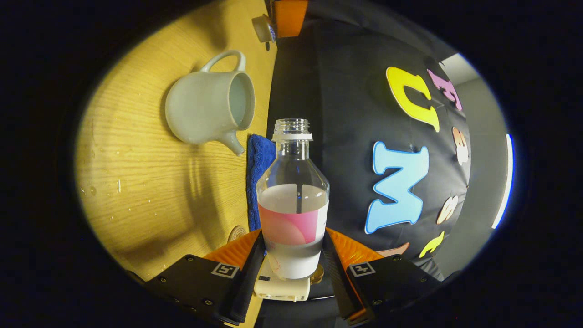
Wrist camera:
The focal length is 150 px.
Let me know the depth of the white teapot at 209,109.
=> 8.6 cm.
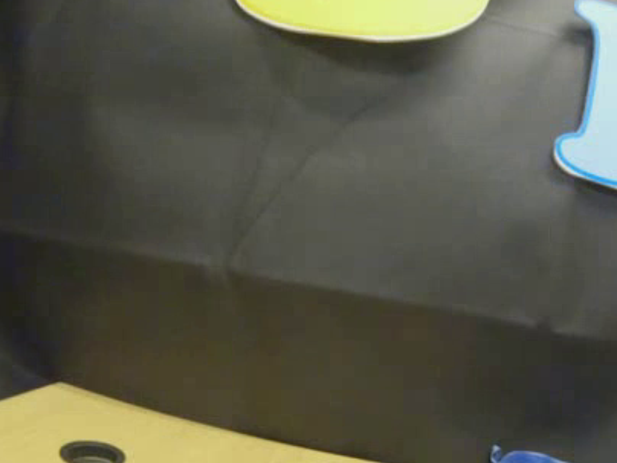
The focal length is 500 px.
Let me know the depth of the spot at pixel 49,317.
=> 50.5 cm.
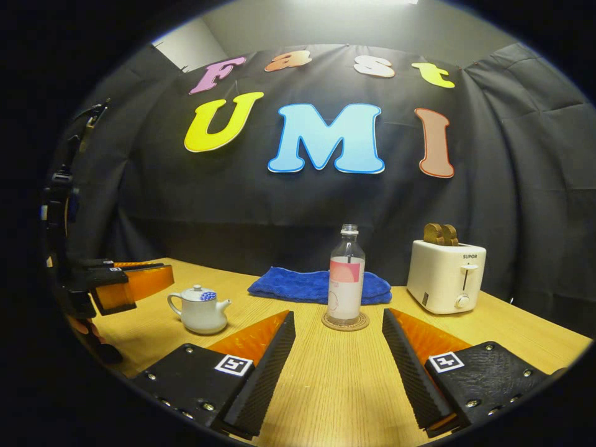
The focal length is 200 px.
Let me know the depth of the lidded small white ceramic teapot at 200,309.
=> 24.2 cm.
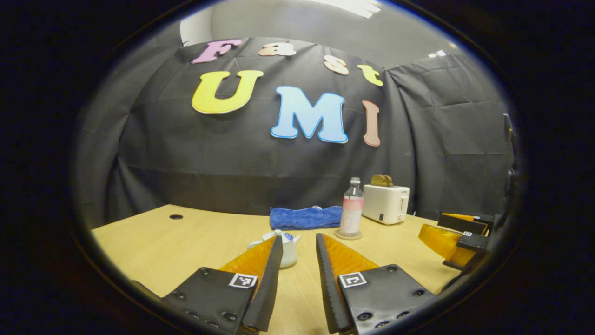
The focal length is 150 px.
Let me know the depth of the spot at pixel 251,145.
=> 60.5 cm.
